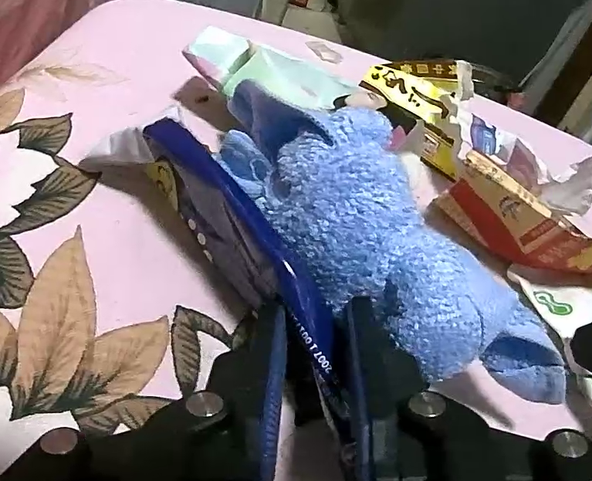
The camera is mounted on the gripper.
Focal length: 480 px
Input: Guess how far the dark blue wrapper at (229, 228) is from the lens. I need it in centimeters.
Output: Approximately 14.1 cm
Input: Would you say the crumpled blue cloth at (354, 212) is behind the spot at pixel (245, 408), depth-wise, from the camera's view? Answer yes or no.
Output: Yes
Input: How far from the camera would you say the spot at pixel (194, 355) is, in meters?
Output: Approximately 0.137 m
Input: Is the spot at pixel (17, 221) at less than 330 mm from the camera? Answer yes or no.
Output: Yes
